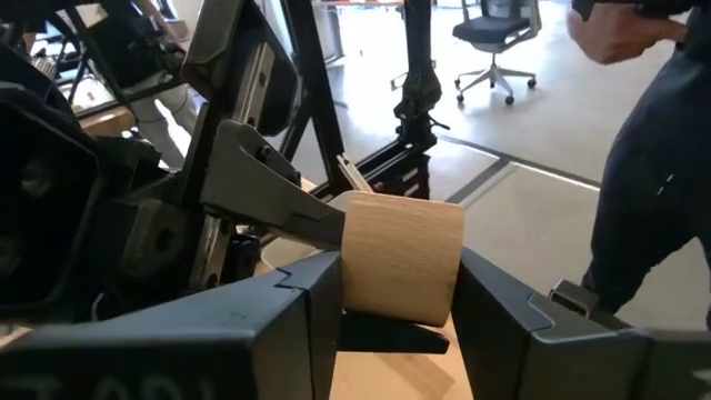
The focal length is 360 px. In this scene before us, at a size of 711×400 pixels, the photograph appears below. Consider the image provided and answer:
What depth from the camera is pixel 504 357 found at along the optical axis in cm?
6.8

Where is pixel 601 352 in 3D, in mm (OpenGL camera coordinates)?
(30, -19, -44)

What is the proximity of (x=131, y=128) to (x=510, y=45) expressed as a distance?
106.73 inches

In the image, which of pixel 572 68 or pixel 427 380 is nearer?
pixel 427 380

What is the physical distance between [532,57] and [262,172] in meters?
4.176

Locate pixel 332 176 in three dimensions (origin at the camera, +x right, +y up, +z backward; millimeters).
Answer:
(-49, 51, -673)

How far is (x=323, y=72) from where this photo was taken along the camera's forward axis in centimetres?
57.4

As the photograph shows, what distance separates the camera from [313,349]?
6.8cm

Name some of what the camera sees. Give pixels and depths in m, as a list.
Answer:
- office chair (497, 40): 2.730 m

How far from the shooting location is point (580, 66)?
3.228 metres

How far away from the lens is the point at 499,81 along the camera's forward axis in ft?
9.831

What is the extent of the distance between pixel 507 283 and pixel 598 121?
9.567ft

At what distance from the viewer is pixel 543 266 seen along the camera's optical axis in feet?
5.163

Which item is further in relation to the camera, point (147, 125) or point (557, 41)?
point (557, 41)

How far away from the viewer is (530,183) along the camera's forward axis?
2040 millimetres

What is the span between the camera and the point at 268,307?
56mm

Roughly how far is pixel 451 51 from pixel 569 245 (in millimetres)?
2787

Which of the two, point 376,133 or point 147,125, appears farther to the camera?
point 376,133
